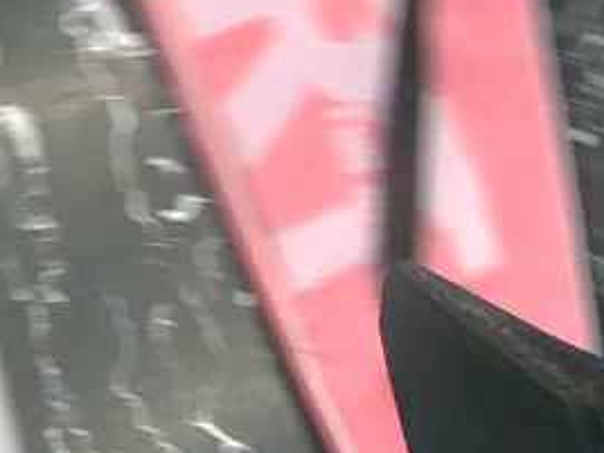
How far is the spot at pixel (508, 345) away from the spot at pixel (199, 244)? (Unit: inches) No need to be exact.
13 in.
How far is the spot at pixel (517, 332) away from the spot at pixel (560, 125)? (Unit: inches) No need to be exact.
16 in.
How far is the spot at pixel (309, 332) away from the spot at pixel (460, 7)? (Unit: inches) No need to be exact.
7 in.
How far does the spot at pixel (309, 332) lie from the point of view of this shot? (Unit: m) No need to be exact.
0.43 m.
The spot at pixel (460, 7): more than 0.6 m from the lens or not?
No.
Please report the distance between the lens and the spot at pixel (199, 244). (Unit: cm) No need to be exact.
42 cm.
